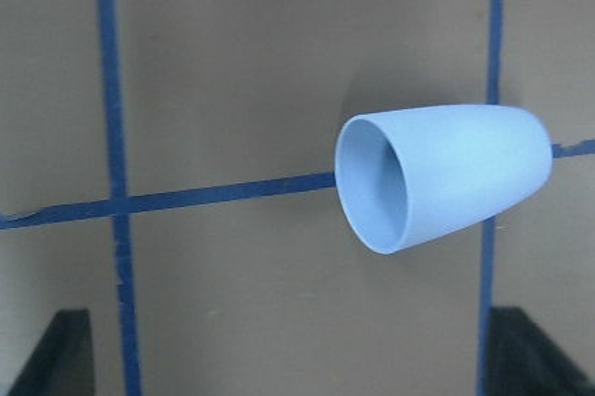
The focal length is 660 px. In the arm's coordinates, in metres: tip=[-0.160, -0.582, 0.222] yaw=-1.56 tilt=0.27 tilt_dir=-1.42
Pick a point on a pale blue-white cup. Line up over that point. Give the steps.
Pale blue-white cup: at (422, 174)
Where the gripper would land: (162, 170)
Error right in the image: about 0.120 m
Error up in the image: about 0.005 m
Image right, in the arm's axes = (cos(yaw), sin(yaw)) = (cos(-1.56), sin(-1.56)) = (0.011, -1.000)
Image up, in the arm's axes = (-sin(yaw), cos(yaw)) = (1.000, 0.011)
Move = error right * image right + error up * image up = 0.120 * (0.011, -1.000) + 0.005 * (1.000, 0.011) = (0.006, -0.120) m
New position = tip + move = (-0.160, -0.582) + (0.006, -0.120) = (-0.154, -0.702) m
Distance to move = sqrt(0.006^2 + (-0.120)^2) = 0.120 m
Lined up to begin with (within 0.02 m)? 0.120 >= 0.02, so no
